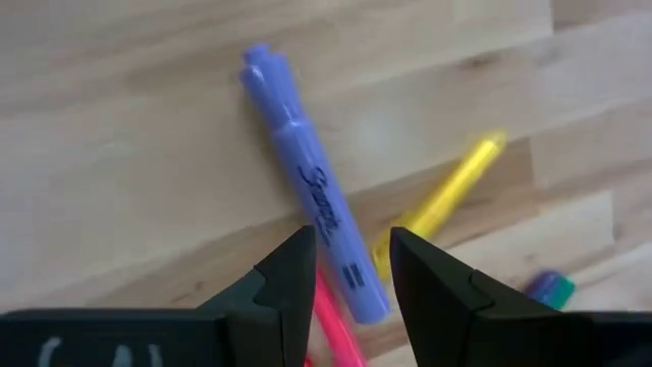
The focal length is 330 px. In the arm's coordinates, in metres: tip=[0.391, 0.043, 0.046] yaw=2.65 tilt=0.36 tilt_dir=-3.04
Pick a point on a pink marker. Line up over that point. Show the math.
Pink marker: at (331, 321)
Spot straight below the gripper: (336, 226)
Error right in the image ≈ 0.002 m
Error up in the image ≈ -0.049 m
Image right, in the arm's axes = (cos(yaw), sin(yaw)) = (cos(2.65), sin(2.65)) = (-0.882, 0.472)
Image up, in the arm's axes = (-sin(yaw), cos(yaw)) = (-0.472, -0.882)
Move = error right × image right + error up × image up = 0.002 × (-0.882, 0.472) + (-0.049) × (-0.472, -0.882) = (0.021, 0.044) m
Target = tip + move = (0.391, 0.043) + (0.021, 0.044) = (0.412, 0.087) m
Length of the move = √(0.021² + 0.044²) = 0.049 m
Lined up to begin with (within 0.02 m)? 0.049 ≥ 0.02, so no
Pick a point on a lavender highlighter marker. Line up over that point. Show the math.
Lavender highlighter marker: at (311, 189)
Spot straight below the gripper: (336, 226)
Error right in the image ≈ -0.009 m
Error up in the image ≈ 0.015 m
Image right, in the arm's axes = (cos(yaw), sin(yaw)) = (cos(2.65), sin(2.65)) = (-0.882, 0.472)
Image up, in the arm's axes = (-sin(yaw), cos(yaw)) = (-0.472, -0.882)
Move = error right × image right + error up × image up = -0.009 × (-0.882, 0.472) + 0.015 × (-0.472, -0.882) = (0.001, -0.017) m
Target = tip + move = (0.391, 0.043) + (0.001, -0.017) = (0.392, 0.026) m
Length of the move = √(0.001² + (-0.017)²) = 0.017 m
Lined up to begin with (within 0.02 m)? 0.017 < 0.02, so yes
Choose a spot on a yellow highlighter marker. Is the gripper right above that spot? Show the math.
Yellow highlighter marker: at (448, 193)
Spot straight below the gripper: (336, 226)
Error right in the image ≈ 0.055 m
Error up in the image ≈ 0.009 m
Image right, in the arm's axes = (cos(yaw), sin(yaw)) = (cos(2.65), sin(2.65)) = (-0.882, 0.472)
Image up, in the arm's axes = (-sin(yaw), cos(yaw)) = (-0.472, -0.882)
Move = error right × image right + error up × image up = 0.055 × (-0.882, 0.472) + 0.009 × (-0.472, -0.882) = (-0.053, 0.018) m
Target = tip + move = (0.391, 0.043) + (-0.053, 0.018) = (0.338, 0.061) m
Length of the move = √((-0.053)² + 0.018²) = 0.056 m
Lined up (within 0.02 m)? 0.056 ≥ 0.02, so no
